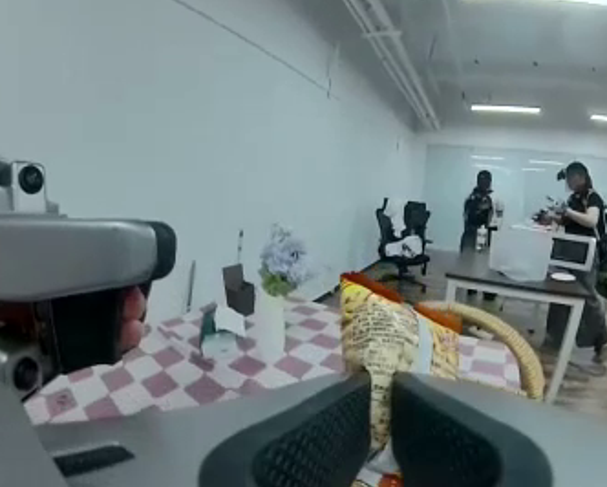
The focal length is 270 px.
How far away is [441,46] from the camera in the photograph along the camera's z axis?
10.311 feet

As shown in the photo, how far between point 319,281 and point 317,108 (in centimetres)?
156.8

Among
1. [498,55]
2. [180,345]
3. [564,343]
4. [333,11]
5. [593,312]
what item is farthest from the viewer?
[498,55]

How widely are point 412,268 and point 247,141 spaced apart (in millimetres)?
2620

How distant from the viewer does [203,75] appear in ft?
4.55

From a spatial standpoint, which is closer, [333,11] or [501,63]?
[333,11]

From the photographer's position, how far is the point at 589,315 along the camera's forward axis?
1.26m

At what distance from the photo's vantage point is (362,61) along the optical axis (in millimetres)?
2693

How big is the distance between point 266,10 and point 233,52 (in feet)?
1.49

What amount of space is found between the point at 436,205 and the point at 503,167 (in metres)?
1.49

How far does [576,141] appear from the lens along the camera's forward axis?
2983 mm

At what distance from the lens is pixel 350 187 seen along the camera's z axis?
9.599 feet

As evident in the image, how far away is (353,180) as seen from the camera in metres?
2.96

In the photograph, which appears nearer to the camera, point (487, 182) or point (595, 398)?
point (595, 398)

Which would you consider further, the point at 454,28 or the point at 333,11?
the point at 454,28

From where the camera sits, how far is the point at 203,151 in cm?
150.7

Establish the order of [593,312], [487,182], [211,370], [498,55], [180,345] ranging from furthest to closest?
[498,55] → [487,182] → [593,312] → [180,345] → [211,370]

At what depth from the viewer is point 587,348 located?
1.40 m

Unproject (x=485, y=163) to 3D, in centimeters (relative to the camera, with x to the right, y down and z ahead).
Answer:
(324.3, -146.9, 413.3)

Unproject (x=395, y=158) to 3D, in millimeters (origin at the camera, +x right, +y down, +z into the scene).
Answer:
(1372, -1318, 3931)

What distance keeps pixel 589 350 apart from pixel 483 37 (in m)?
3.99

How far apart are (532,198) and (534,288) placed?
13.043 ft

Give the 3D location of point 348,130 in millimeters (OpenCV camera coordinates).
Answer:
(423, -1163, 2696)
